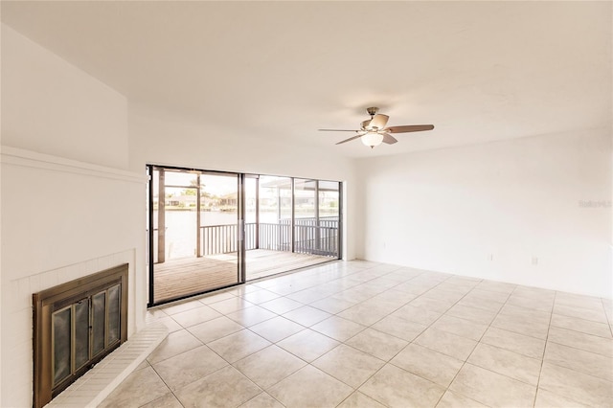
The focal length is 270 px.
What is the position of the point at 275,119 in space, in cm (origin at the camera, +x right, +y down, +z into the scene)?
(-44, -121, 378)

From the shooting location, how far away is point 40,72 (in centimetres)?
205

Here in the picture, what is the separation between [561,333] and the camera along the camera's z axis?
310 cm

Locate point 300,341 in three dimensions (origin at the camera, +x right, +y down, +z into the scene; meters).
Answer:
(-0.07, 1.52, 2.94)

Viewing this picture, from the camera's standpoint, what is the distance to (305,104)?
3225mm

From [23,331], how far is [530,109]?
5.44 metres

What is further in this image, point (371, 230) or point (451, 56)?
point (371, 230)

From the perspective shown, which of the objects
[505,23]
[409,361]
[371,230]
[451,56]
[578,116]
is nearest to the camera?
[505,23]

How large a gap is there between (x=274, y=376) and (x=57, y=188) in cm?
235

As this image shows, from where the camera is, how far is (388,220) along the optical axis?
6574 millimetres

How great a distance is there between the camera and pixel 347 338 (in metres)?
2.99

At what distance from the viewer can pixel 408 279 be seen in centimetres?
527

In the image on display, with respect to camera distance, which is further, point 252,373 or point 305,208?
point 305,208

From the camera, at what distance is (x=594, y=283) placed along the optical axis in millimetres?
4305

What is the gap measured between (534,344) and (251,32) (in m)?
4.07

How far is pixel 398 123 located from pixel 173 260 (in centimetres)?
448

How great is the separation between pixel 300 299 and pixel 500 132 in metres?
4.33

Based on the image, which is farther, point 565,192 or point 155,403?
point 565,192

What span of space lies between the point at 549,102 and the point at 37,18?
16.0ft

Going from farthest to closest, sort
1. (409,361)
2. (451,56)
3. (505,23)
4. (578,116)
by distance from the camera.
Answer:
(578,116) > (409,361) > (451,56) > (505,23)

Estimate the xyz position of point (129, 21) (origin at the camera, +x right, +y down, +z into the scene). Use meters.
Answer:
(-1.17, -1.20, 1.75)

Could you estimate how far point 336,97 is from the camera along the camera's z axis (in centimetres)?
298

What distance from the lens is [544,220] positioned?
468cm
